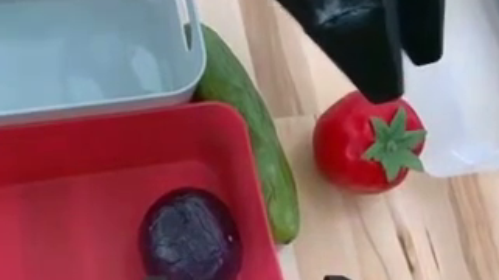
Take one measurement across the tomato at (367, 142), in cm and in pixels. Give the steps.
True size ≈ 6.6 cm
Opposite edges: (313, 137), (421, 148)
Size in the image = √((421 - 313)² + (148 - 137)²) = 109 px
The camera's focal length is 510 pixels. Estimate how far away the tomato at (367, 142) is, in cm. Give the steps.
Distance from the camera = focal length × true size / size in the image = 510 × 6.6 / 109 = 30.9 cm
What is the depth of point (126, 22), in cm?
37.1
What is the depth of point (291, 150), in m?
0.36
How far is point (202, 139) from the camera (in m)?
0.32
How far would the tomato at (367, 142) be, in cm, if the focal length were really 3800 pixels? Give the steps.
Distance from the camera = focal length × true size / size in the image = 3800 × 6.6 / 109 = 230.1 cm
